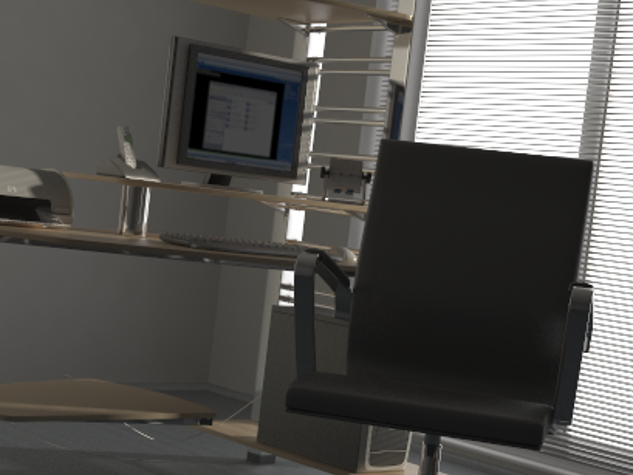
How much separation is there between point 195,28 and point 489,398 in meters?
3.62

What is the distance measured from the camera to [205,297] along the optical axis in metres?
6.09

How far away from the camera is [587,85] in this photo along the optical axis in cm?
492

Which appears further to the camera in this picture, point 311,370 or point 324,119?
point 324,119

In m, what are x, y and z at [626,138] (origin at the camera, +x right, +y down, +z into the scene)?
(1.04, -0.33, 4.65)

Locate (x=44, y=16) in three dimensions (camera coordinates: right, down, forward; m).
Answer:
(-1.07, -0.87, 5.43)

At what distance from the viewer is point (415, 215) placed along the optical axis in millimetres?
3074

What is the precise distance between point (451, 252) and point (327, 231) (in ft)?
8.60

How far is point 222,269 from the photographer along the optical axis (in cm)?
613

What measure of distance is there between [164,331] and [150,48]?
1216 mm

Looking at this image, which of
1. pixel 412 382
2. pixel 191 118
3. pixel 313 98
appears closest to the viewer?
pixel 412 382

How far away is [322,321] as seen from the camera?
4004 millimetres

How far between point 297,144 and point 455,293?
1.32 meters

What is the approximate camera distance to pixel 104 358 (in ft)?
18.9

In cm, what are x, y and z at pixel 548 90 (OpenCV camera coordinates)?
(85, -54, 507)

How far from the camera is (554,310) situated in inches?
116

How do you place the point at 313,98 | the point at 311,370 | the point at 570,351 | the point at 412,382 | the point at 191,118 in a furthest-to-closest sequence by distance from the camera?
the point at 313,98 → the point at 191,118 → the point at 412,382 → the point at 311,370 → the point at 570,351

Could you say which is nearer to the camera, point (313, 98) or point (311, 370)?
point (311, 370)

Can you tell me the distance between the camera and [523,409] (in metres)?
2.54

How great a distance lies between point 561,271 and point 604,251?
1.93 m

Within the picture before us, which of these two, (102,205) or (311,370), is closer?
(311,370)

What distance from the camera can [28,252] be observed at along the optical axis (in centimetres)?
548

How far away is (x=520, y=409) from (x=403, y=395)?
219 millimetres
